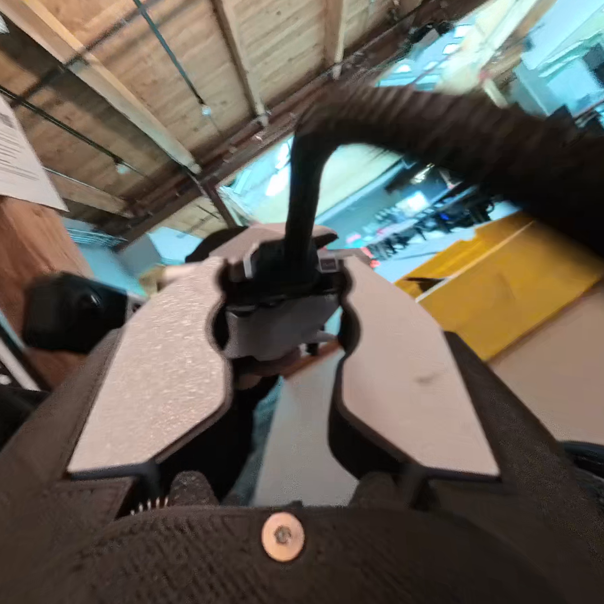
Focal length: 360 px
- What depth would a depth sensor at the camera report for point (455,524), in mm?
= 56
- Which of point (94,323) and point (308,8) is the camera farther from?
= point (308,8)
- Estimate the camera's range to point (580,243). Use mm.
= 403
- How far off is point (330,251) from whoever took this picture, in mm?
= 166
- Find which of point (223,89) and point (553,170) lies farther from the camera.
= point (223,89)
